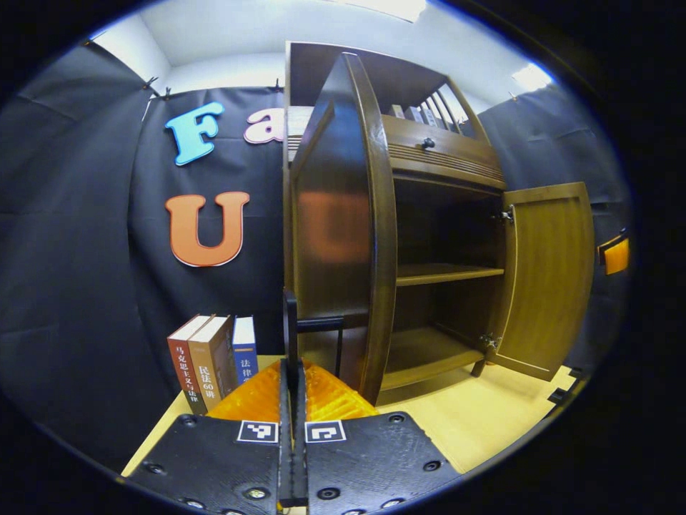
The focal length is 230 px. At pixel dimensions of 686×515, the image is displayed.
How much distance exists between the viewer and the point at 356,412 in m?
0.079

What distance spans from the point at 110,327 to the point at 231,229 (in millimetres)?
579

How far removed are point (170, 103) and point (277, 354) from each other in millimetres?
1340

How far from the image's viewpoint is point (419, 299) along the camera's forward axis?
2.600 ft

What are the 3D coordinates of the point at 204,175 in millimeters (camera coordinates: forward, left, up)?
(672, 490, 348)

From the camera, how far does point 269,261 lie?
75.8cm

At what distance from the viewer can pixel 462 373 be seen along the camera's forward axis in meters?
0.558

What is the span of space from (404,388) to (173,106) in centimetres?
146.6

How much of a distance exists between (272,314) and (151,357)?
52.8cm

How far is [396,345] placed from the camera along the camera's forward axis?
665mm

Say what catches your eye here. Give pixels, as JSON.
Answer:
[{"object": "dark bar handle", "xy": [317, 326]}]

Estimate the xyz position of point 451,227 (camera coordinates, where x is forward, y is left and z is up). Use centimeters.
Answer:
(70.2, -36.9, 11.2)

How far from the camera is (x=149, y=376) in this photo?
506mm

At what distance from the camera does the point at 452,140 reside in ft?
1.358

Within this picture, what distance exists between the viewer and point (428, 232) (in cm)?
77.9

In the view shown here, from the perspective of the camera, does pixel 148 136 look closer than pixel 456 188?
No

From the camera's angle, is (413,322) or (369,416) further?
(413,322)

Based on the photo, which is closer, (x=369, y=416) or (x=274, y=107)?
(x=369, y=416)
